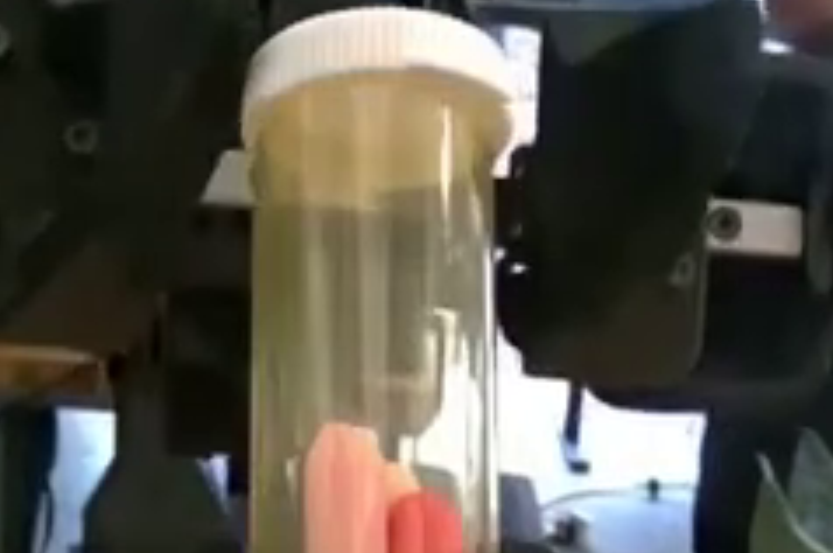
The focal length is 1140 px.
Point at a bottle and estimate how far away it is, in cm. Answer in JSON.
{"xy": [376, 117], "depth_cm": 10.8}
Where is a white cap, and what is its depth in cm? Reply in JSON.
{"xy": [383, 36], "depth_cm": 10.6}
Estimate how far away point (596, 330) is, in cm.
16.4
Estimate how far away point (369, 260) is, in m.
0.106
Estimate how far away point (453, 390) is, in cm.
10.5
